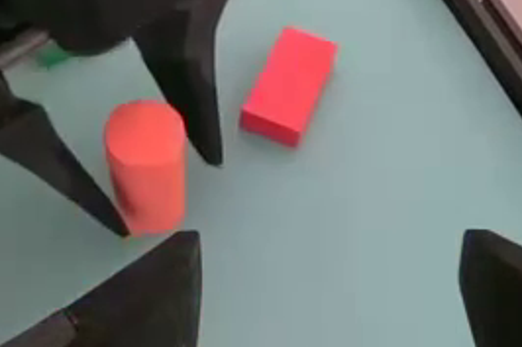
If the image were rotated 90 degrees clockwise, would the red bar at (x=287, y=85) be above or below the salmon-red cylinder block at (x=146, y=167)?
below
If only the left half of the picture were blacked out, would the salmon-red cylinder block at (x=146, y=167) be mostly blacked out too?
yes
